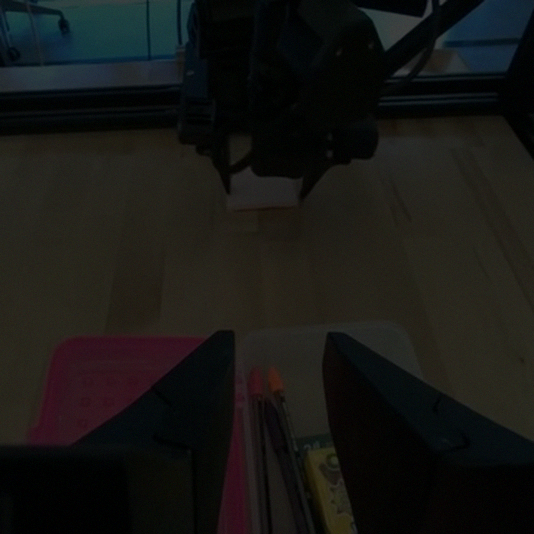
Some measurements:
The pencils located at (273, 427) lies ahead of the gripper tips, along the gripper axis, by 0.193 meters.
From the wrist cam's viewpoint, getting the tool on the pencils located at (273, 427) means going down.
